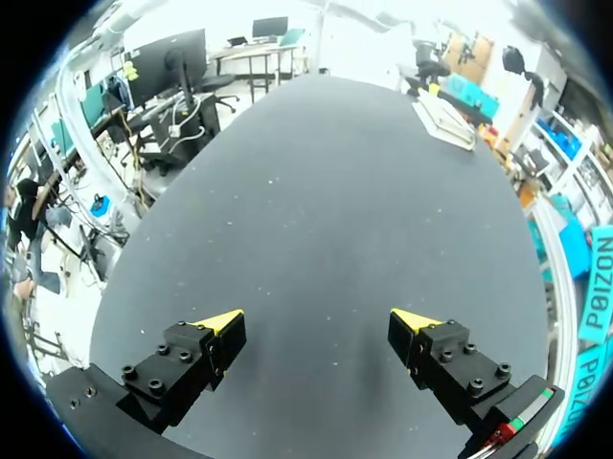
Measure the straight-line distance from the surface at <244, 310> to the bag located at <446, 120>. (in millimeters)
536 millimetres.

I need to know which is nearer the camera, the surface at <189, 157> or the bag located at <446, 120>.
The bag located at <446, 120>.

Do you think the surface at <200, 218> or the surface at <230, 395> is closer to the camera?
The surface at <230, 395>.

Looking at this photo, what's the depth of the surface at <197, 200> in millimeters?
214 millimetres.

Kindly provide the distance between the surface at <200, 218> and the surface at <230, 395>. (in millimeters)
182 millimetres.

I want to know how far the surface at <447, 138> is from the camera. (in millimeters)
376 millimetres.

